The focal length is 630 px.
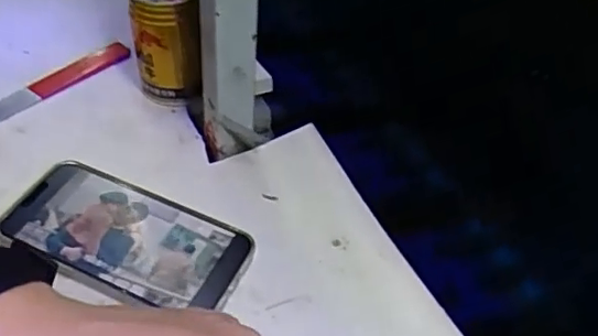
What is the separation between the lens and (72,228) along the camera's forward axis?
0.420 metres

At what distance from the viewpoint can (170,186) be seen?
478 mm

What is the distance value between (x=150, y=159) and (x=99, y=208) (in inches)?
2.93

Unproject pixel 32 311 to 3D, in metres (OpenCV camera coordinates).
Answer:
(-0.091, 0.049, 0.214)

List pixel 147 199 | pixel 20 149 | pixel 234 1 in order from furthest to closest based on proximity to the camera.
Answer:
1. pixel 20 149
2. pixel 147 199
3. pixel 234 1

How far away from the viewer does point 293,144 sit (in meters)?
0.496

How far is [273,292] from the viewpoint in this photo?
41.1cm

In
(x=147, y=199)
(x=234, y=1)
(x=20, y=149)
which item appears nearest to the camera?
(x=234, y=1)

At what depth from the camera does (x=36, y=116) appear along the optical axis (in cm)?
50.9

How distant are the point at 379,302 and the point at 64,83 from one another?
1.066 ft

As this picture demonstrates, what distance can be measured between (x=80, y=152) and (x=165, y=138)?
70mm

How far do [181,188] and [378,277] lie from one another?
15.9 cm

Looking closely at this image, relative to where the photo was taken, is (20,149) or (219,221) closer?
(219,221)

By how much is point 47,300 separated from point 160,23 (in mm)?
301

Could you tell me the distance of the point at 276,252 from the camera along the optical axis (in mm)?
429

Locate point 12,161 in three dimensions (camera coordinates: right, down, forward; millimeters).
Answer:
(-224, -5, 491)

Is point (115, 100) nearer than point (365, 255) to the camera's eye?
No

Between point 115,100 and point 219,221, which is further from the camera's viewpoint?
point 115,100

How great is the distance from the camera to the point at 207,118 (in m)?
0.486

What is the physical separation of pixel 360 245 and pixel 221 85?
148mm

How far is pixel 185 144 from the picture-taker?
1.624 ft

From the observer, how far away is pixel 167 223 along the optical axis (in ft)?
1.417

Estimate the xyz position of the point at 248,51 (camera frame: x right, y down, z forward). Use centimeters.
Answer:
(-3.4, -7.9, 43.0)
